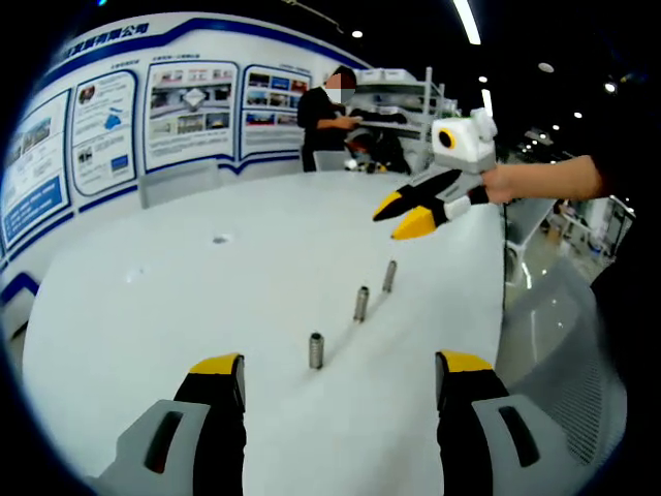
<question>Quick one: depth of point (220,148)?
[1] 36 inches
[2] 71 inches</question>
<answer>[2] 71 inches</answer>
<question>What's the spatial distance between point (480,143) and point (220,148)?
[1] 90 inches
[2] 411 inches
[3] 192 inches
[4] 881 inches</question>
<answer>[1] 90 inches</answer>
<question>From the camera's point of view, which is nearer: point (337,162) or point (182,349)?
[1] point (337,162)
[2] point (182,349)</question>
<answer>[2] point (182,349)</answer>
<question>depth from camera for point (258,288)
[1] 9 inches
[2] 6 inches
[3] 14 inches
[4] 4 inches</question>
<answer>[3] 14 inches</answer>
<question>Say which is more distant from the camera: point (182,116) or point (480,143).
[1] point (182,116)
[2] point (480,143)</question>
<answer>[1] point (182,116)</answer>
